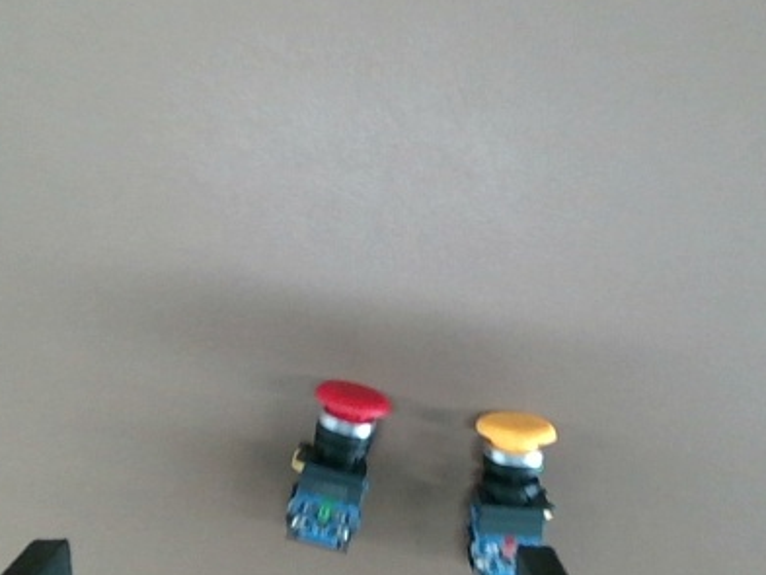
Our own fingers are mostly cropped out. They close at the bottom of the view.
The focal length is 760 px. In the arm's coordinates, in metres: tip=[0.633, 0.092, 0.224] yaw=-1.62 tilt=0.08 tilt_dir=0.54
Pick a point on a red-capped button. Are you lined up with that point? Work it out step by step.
Red-capped button: pixel (351, 402)
Going straight down, the gripper lands at: (343, 390)
Error right in the picture ≈ 0.004 m
Error up in the picture ≈ -0.005 m
Picture right, in the arm's axes = (cos(yaw), sin(yaw)) = (cos(-1.62), sin(-1.62)) = (-0.049, -0.999)
Picture up, in the arm's axes = (-sin(yaw), cos(yaw)) = (0.999, -0.049)
Move = error right × picture right + error up × picture up = 0.004 × (-0.049, -0.999) + (-0.005) × (0.999, -0.049) = (-0.005, -0.004) m
Goal = tip + move = (0.633, 0.092) + (-0.005, -0.004) = (0.628, 0.088) m
Length of the move = √((-0.005)² + (-0.004)²) = 0.006 m
Lined up (within 0.02 m)? 0.006 < 0.02, so yes
